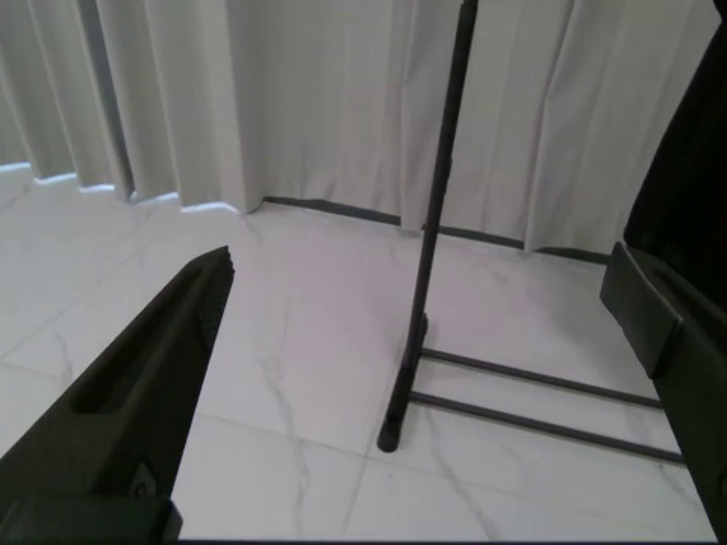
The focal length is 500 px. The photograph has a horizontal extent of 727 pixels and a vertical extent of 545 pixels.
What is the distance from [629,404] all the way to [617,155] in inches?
30.14

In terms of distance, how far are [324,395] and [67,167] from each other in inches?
54.18

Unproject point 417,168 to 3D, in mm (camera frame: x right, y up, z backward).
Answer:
(170, 325, -1543)

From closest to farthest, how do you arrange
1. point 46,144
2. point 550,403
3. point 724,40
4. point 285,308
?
point 724,40 < point 550,403 < point 285,308 < point 46,144

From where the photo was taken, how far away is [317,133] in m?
1.620

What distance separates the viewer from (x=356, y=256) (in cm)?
150.9

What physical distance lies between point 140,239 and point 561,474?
1.296m

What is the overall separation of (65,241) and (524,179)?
4.601ft

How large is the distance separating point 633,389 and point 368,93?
109.4 centimetres

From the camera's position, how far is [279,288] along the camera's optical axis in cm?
135.4

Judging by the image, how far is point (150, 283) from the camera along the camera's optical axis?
4.362 feet

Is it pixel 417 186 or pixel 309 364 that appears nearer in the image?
pixel 309 364

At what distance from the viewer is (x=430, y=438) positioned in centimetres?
98.2

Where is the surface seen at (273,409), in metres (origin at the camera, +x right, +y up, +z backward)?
(-0.184, -0.281, -1.016)

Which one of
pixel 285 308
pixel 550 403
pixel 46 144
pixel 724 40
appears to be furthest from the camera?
pixel 46 144

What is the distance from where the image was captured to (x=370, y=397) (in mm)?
1058

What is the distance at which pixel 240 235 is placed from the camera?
5.146 feet

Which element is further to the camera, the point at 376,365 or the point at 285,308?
the point at 285,308

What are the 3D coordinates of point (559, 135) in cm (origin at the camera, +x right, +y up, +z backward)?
(58.7, 41.0, -145.1)

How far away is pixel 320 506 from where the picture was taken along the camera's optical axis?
850mm

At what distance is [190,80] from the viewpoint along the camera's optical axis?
151.4 cm

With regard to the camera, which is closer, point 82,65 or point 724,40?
point 724,40

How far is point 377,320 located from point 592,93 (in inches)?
35.24
